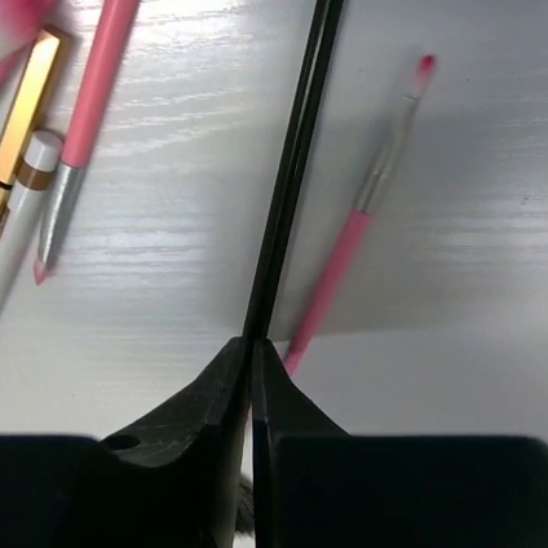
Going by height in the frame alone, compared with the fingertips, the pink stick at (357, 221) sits higher.
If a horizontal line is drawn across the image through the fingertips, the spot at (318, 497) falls below it.
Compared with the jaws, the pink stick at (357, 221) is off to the right.
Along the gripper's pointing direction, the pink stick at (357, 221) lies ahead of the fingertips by 1.9 centimetres.
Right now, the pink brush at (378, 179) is 6.0 centimetres from the gripper tips.
